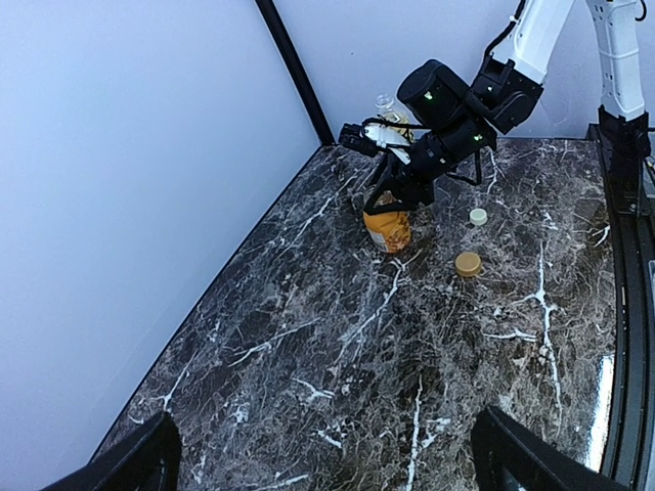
Side of the bottle near (390, 115) with respect to the end effector: left or right? Return JSON. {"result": "right"}
How far should the end effector advance along its axis to be level with the bottle near (390, 115) in cm? Return JSON. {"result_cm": 41.4}
What up/down adjustment of the end effector, in its own frame, centers it on the bottle near (390, 115) in cm? Return JSON. Positive means up. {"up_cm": 6.9}
